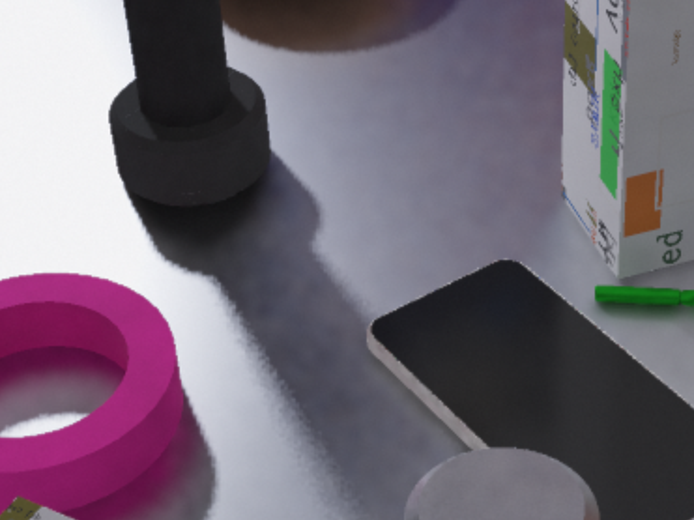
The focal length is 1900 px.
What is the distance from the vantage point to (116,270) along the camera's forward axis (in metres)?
0.809

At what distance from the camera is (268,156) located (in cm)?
85.3

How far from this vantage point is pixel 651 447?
0.698 metres

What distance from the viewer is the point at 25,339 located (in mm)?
770

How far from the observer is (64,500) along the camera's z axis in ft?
2.296

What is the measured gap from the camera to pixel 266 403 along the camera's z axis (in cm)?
74.1

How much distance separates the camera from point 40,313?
763 millimetres

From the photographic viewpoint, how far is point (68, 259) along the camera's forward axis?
817 mm
